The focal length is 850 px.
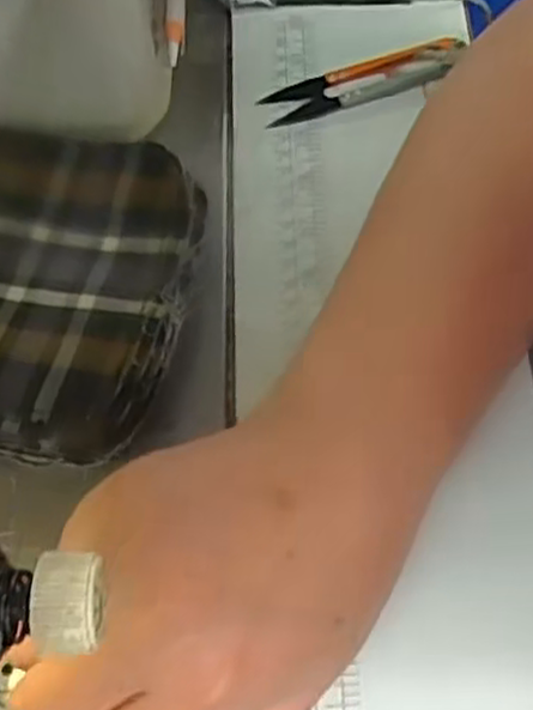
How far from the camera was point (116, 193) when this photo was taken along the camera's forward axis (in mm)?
330

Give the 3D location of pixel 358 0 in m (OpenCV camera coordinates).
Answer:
(0.046, -0.175, 0.420)

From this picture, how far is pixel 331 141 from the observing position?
0.39 metres

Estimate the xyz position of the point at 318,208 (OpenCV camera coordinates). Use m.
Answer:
(0.022, -0.063, 0.366)

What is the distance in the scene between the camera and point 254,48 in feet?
1.35

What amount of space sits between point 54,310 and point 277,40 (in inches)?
7.20

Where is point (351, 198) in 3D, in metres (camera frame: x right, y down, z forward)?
(0.037, -0.068, 0.366)

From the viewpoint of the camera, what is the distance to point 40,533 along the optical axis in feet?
1.03

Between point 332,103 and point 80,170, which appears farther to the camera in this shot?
point 332,103

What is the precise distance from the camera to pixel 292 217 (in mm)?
365

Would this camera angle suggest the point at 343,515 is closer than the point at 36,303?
Yes

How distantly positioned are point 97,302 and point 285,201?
10.1 centimetres

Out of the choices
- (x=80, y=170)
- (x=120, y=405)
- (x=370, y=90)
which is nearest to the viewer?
(x=120, y=405)

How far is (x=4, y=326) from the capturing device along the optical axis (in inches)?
12.35

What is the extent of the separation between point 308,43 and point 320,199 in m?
0.10

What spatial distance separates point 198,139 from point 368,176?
7.8cm

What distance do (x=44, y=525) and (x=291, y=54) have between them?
9.56 inches

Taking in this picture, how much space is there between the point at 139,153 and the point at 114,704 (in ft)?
0.65

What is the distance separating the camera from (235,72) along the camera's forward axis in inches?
16.00

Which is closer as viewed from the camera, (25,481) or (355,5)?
(25,481)

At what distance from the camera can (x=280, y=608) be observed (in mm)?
224

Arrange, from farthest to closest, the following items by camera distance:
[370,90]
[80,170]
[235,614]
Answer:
[370,90], [80,170], [235,614]

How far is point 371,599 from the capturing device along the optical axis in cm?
23.9
